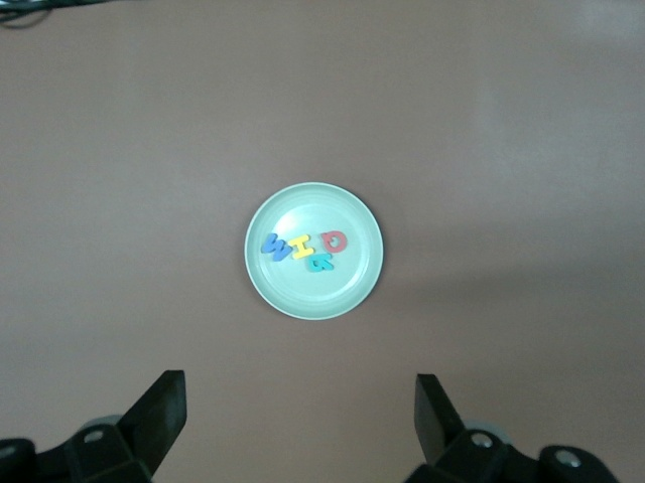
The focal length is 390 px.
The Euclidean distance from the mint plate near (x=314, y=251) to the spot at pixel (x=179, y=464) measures 403 millimetres.
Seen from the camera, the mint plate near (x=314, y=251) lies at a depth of 584 millimetres.
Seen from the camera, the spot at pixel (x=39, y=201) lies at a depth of 587 millimetres.
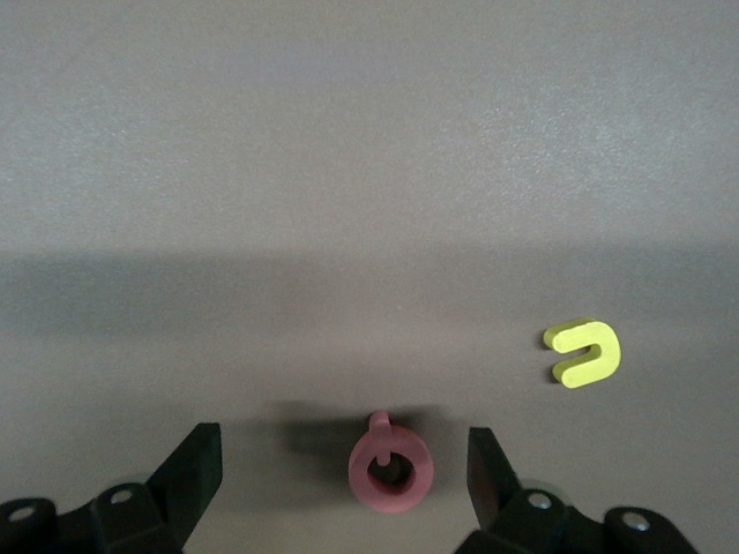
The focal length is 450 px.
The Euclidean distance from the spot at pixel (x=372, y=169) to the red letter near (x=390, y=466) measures 113 millimetres.
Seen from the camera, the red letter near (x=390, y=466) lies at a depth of 173 millimetres.
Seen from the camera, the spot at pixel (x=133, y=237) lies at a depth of 161 millimetres.
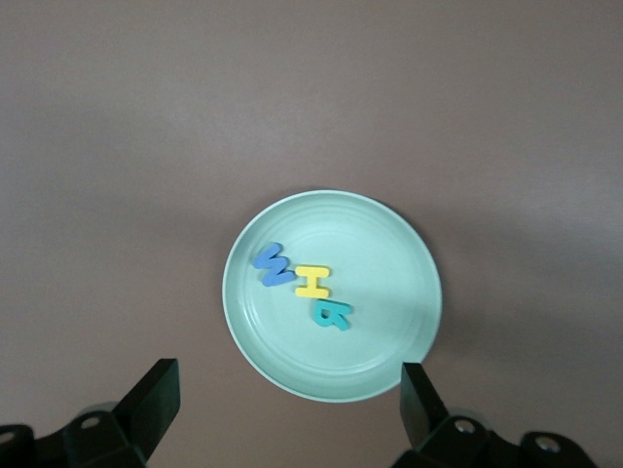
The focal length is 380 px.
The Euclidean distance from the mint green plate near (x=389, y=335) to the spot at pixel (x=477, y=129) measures 201 millimetres.
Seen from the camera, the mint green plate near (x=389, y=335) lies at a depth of 356 millimetres.
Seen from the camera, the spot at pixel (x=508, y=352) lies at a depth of 347 millimetres.
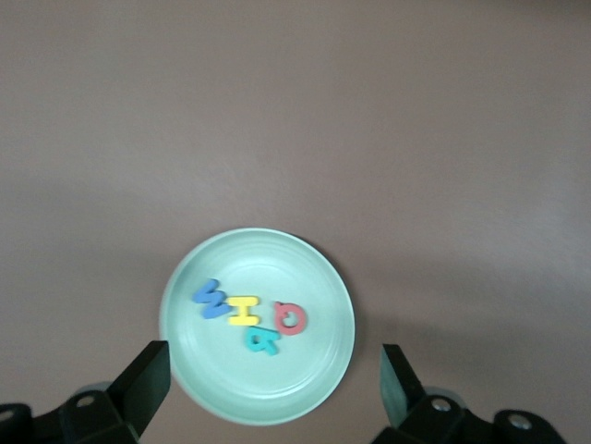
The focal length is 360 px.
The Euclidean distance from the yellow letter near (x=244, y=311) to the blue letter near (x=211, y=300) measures 38 millimetres.
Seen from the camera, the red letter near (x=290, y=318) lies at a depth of 379 millimetres.
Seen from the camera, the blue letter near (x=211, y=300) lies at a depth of 382 millimetres.
